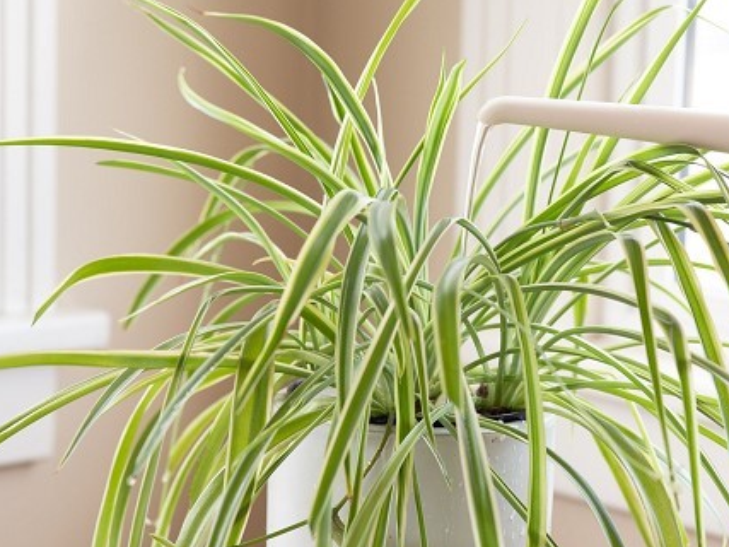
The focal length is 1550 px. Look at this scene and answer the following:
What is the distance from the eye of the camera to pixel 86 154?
1.43 metres

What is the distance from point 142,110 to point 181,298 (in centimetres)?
19

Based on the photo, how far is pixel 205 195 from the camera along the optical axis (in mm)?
1507

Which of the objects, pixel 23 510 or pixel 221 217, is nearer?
pixel 221 217

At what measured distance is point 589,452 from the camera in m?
1.34

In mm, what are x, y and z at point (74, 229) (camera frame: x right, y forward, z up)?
(-262, 1418, 39)

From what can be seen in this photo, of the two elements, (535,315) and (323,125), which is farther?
(323,125)

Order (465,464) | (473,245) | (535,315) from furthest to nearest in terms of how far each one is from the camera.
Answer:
(473,245), (535,315), (465,464)

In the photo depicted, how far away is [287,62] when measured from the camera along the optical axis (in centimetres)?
156

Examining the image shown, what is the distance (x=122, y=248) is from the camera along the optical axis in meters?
1.46

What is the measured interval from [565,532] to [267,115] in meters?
0.50

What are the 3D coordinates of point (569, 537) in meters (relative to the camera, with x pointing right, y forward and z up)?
(0.19, 1.40, -0.24)

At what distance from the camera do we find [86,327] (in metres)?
1.40

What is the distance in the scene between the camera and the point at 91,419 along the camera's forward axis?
872 mm

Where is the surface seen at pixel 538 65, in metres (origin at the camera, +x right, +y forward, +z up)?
(0.15, 1.37, 0.18)

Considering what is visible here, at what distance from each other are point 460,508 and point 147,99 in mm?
702

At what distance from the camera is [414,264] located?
78 centimetres

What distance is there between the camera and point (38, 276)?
138 cm

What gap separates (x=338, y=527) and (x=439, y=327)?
175mm

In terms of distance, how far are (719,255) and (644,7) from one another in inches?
26.7

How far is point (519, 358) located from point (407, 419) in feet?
0.43

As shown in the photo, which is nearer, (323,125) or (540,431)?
(540,431)

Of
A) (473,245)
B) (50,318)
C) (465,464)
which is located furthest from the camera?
(50,318)
